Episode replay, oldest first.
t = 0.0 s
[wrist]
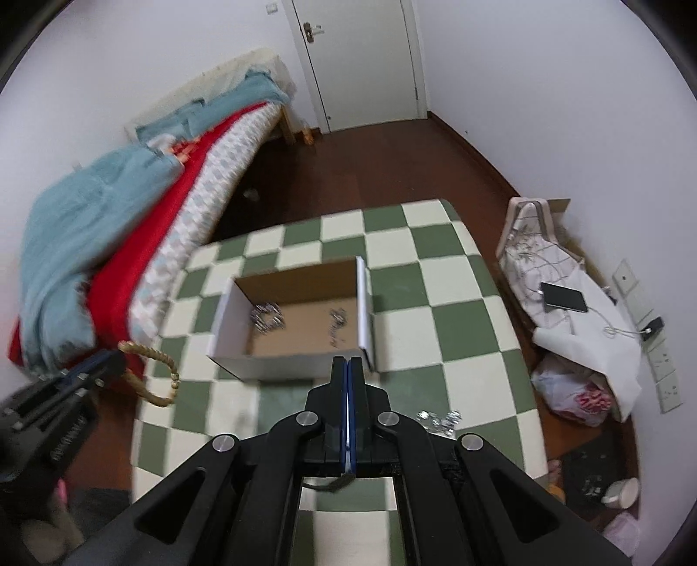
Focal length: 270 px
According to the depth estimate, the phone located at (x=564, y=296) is 53 centimetres from the camera.
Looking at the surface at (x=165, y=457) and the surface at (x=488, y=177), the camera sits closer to the surface at (x=165, y=457).
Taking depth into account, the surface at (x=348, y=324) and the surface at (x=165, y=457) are 33 centimetres apart.
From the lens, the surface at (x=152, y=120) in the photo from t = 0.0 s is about 150 centimetres away.
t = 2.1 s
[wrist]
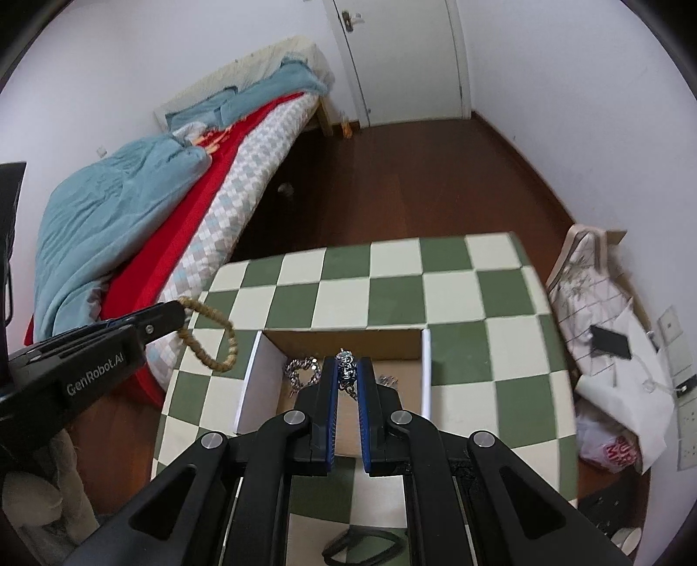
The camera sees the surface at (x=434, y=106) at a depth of 165 centimetres.
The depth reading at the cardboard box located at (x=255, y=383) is 26 centimetres.
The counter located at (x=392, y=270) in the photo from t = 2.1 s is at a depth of 38 centimetres.
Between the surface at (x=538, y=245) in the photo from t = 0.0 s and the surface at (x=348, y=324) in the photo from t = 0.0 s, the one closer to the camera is the surface at (x=348, y=324) in the photo from t = 0.0 s.
